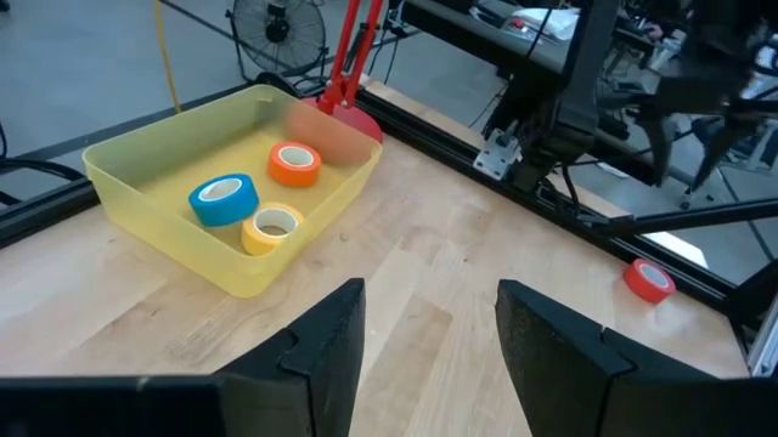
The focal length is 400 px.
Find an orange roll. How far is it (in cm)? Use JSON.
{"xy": [296, 162], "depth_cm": 49.5}
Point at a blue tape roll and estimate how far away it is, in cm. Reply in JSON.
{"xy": [225, 199], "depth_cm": 36.6}
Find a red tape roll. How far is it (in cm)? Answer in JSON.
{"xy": [649, 283], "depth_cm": 53.7}
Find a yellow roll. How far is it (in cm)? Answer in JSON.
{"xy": [276, 219], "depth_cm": 40.4}
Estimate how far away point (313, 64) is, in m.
2.46
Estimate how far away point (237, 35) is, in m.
2.43
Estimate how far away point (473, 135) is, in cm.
74.3
